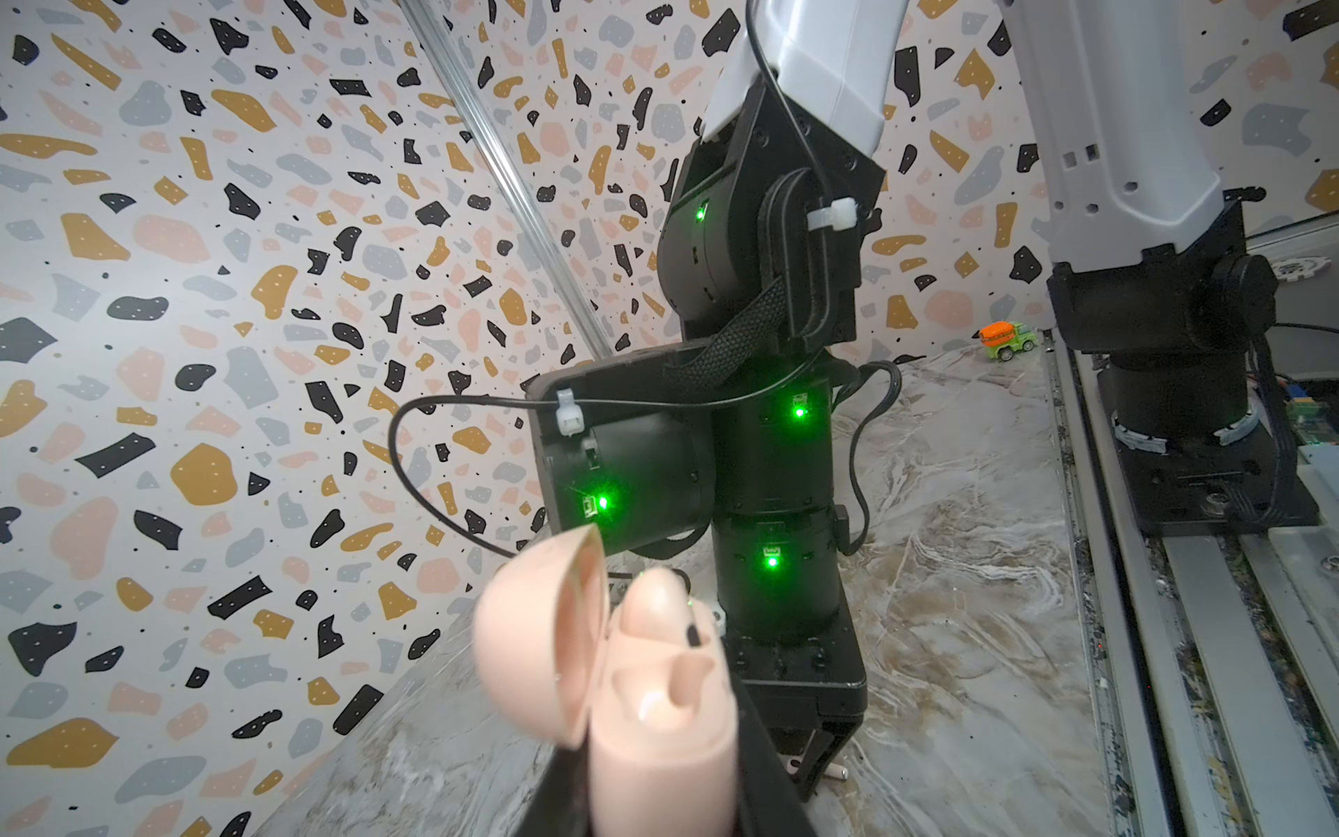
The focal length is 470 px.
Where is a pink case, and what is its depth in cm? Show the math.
Pixel: (583, 669)
Endpoints: (559, 744), (713, 623)
Span in pixels = sqrt((713 - 559)**2 + (744 - 623)**2) = 196 px
Physical span ~ 3.1 cm
Distance from the camera = focal length * physical span / span in pixels = 470 * 3.1 / 196 = 7.4 cm
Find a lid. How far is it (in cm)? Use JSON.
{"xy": [541, 614], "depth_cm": 6.4}
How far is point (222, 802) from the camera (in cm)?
51.1
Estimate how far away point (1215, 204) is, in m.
0.262
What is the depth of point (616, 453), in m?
0.160
